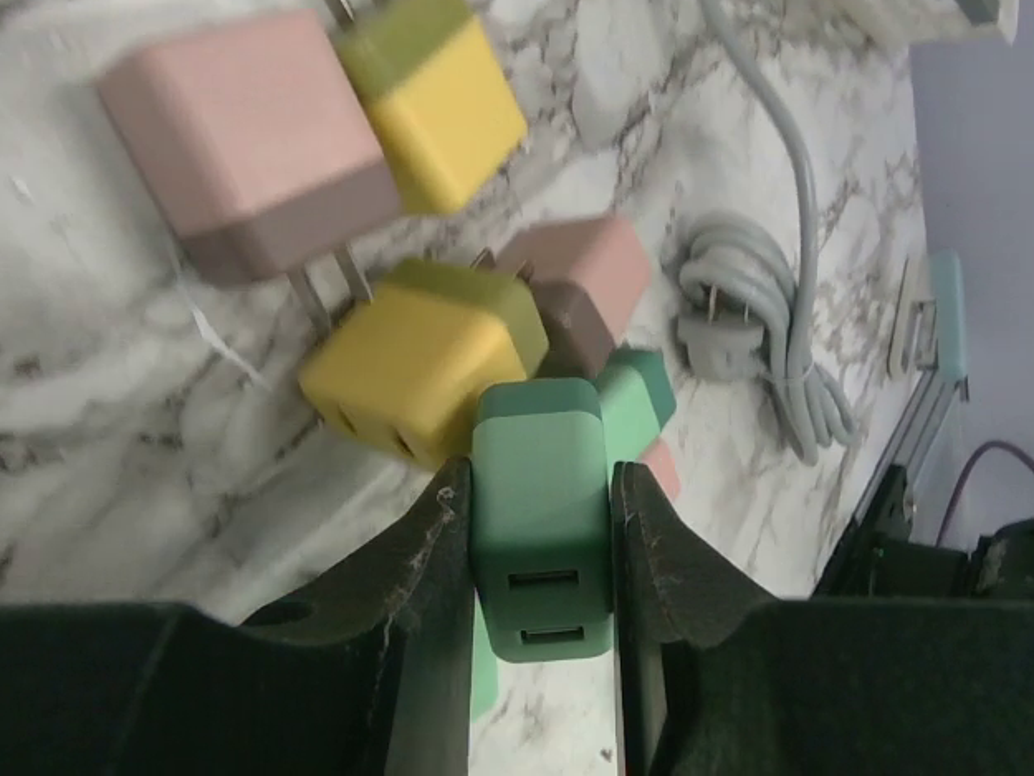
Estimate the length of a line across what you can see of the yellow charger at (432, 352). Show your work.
Actual span ≈ 5.1 cm
Opposite edges: (357, 437), (503, 273)
Span in pixels = √((503 - 357)² + (437 - 273)²) = 220 px
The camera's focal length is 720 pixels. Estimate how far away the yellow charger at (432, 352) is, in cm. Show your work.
Depth = focal length × actual span / span in pixels = 720 × 5.1 / 220 = 16.7 cm
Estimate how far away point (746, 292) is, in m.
0.280
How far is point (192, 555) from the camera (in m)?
0.155
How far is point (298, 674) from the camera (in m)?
0.046
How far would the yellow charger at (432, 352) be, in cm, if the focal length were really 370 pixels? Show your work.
Depth = focal length × actual span / span in pixels = 370 × 5.1 / 220 = 8.6 cm
